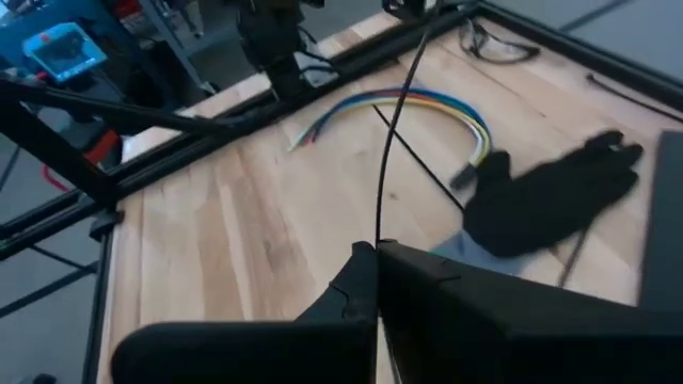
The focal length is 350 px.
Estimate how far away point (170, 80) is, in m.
2.559
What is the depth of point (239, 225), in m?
0.472
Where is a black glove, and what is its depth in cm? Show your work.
Pixel: (551, 197)
Endpoints: (464, 212), (637, 181)
Apparent size = √((637 - 464)² + (212 - 181)²) = 176 px
Real size ≈ 16.7 cm
Depth = focal length × real size / apparent size = 350 × 16.7 / 176 = 33.2 cm
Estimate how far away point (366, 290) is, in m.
0.067
